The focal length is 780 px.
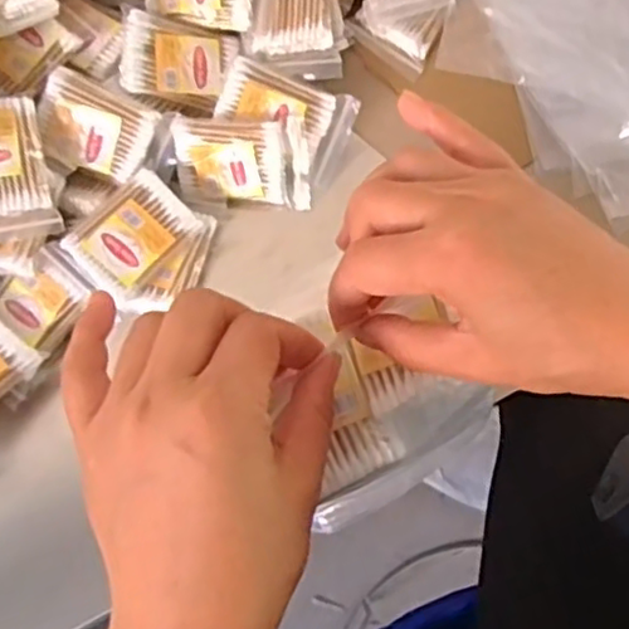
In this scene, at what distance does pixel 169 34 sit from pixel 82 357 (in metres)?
0.315

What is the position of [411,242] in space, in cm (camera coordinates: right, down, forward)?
(3.4, -2.5, 26.1)

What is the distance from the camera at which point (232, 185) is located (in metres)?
0.546

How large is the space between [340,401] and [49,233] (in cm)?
28.7

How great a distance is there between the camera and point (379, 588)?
0.928 meters

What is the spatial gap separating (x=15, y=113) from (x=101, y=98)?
0.051 meters

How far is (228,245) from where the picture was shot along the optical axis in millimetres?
560

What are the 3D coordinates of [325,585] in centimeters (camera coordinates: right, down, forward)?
(1.8, 31.2, 92.5)

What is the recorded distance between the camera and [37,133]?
1.707 ft

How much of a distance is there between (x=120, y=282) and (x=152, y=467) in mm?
288

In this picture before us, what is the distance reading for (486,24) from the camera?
0.547 m

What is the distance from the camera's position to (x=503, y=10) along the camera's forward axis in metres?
0.557

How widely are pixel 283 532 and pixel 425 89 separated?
1.308 ft

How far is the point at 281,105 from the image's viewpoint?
1.748ft

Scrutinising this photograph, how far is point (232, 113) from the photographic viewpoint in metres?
0.537

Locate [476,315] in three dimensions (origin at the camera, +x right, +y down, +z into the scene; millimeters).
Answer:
(55, 0, 255)

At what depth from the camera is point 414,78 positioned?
56.6cm
